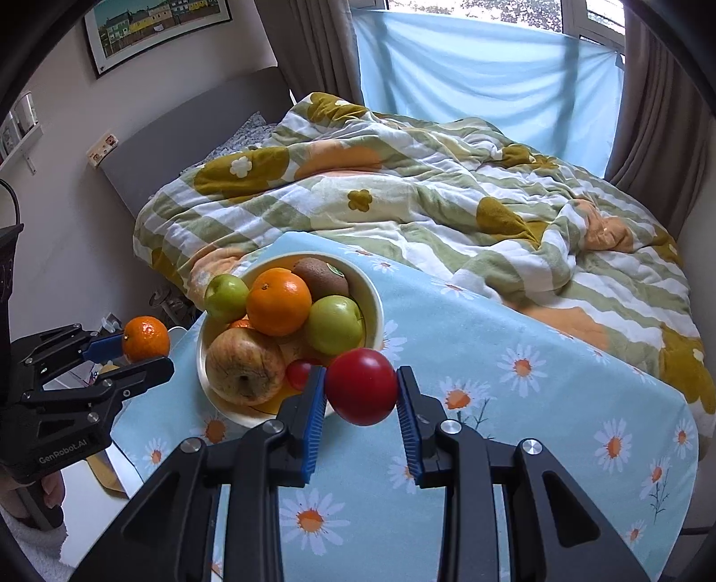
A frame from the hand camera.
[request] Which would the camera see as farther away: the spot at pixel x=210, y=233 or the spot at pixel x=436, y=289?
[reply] The spot at pixel x=210, y=233
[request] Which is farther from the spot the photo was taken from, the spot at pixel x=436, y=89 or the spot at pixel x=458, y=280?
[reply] The spot at pixel x=436, y=89
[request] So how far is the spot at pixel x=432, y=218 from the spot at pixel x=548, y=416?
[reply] Approx. 54.2cm
